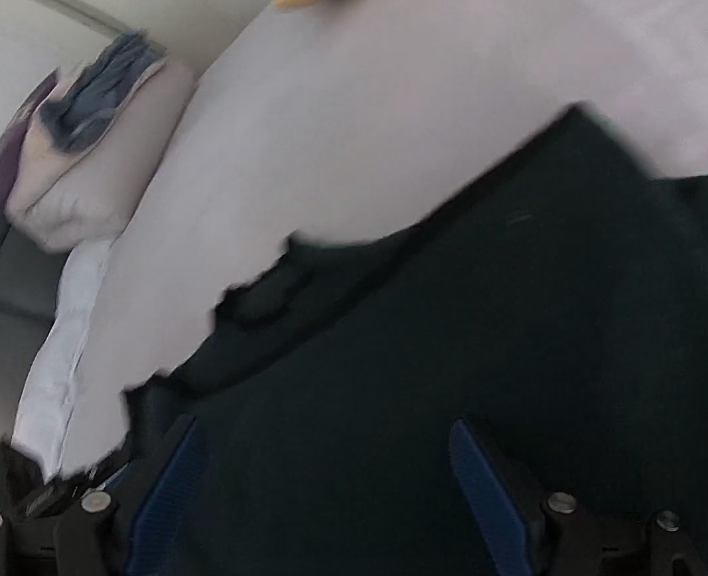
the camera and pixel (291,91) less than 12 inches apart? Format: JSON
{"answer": false}
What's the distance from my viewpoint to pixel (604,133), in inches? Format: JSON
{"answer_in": 5.6}
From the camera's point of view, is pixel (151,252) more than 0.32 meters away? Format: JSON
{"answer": true}
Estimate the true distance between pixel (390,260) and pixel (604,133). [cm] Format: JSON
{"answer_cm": 11.7}
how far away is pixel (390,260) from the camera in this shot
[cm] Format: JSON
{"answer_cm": 19.6}
